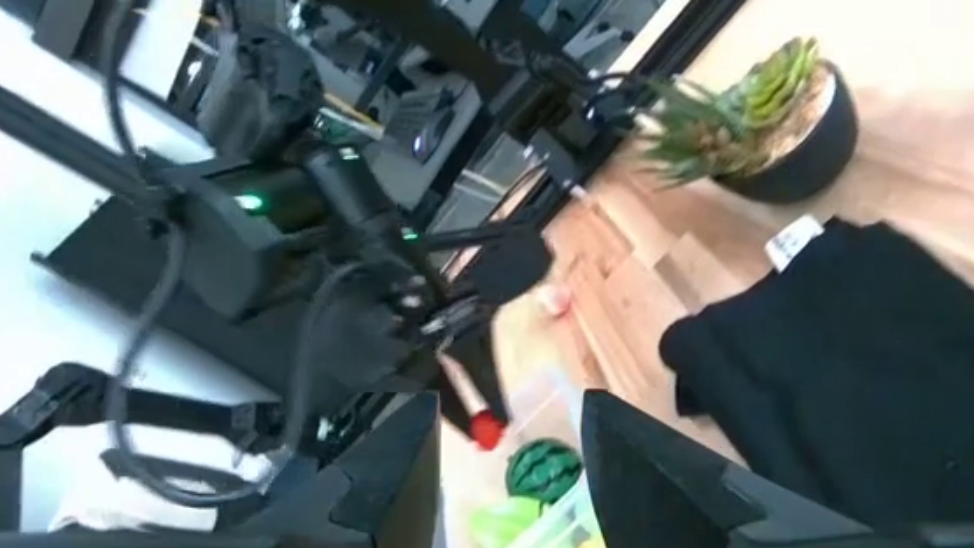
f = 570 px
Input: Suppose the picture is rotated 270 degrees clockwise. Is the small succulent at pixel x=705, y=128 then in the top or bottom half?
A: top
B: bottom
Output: A
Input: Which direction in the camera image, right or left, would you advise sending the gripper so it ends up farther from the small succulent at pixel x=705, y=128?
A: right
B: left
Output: B
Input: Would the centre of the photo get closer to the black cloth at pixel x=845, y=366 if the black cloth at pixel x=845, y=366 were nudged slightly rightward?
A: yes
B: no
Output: B
